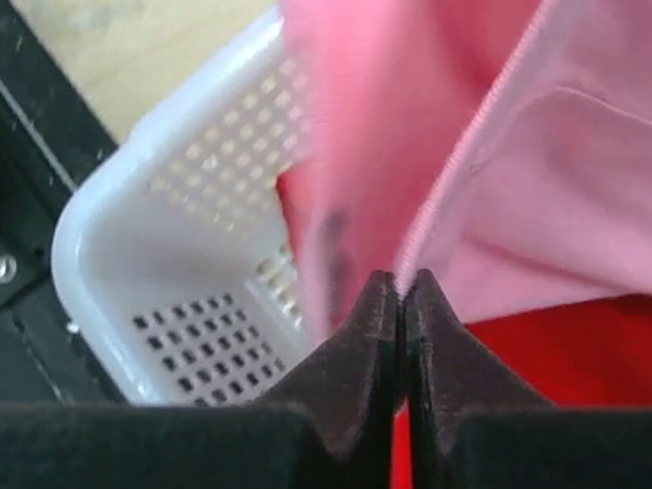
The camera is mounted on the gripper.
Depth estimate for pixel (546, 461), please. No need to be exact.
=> I'd estimate 0.03 m.
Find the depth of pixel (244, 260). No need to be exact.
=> Around 0.36 m.
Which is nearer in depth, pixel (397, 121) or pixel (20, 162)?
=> I'd say pixel (397, 121).
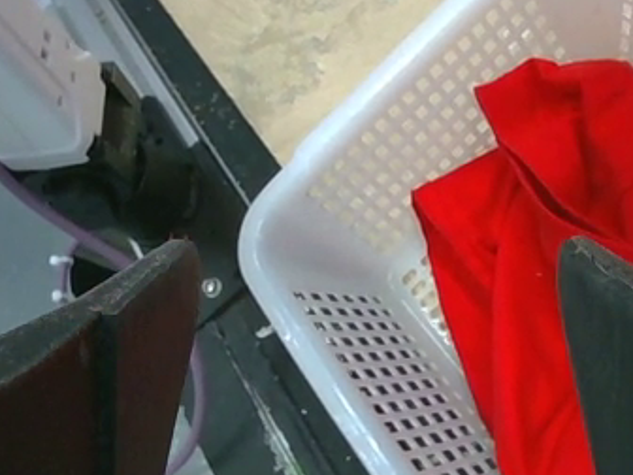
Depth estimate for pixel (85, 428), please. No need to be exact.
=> I'd estimate 0.10 m.
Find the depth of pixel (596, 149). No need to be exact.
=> Around 0.34 m.
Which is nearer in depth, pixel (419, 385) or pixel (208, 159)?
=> I'd say pixel (419, 385).
